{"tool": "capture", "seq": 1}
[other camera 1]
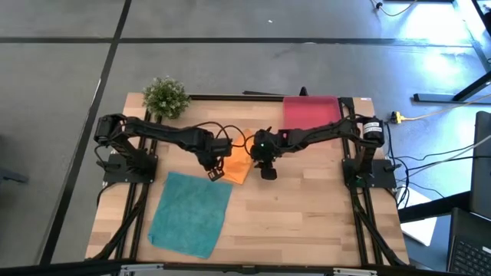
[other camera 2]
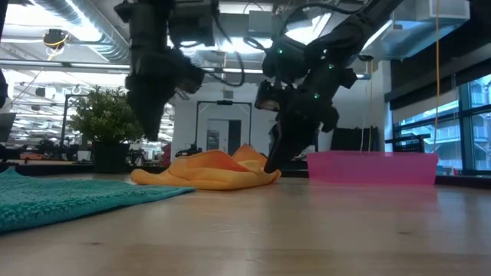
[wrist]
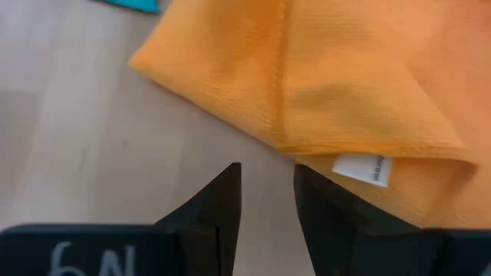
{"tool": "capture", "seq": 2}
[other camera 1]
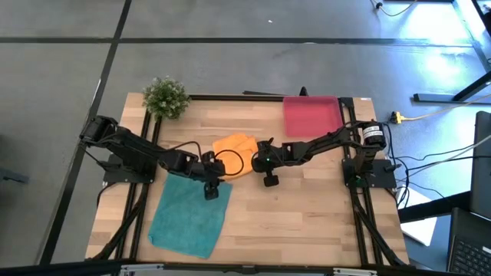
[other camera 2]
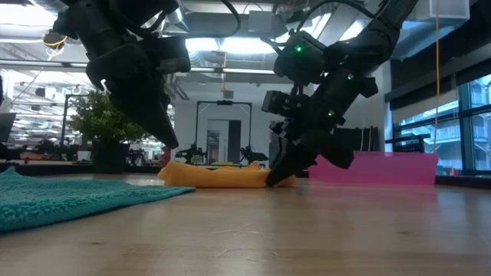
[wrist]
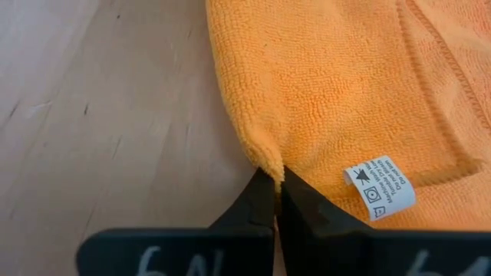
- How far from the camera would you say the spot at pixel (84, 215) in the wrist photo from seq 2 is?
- 0.092 m
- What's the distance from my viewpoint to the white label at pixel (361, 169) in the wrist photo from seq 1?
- 0.113 m
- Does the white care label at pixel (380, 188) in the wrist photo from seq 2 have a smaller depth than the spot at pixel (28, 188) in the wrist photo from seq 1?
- yes
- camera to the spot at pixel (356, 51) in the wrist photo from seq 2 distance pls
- 0.137 m
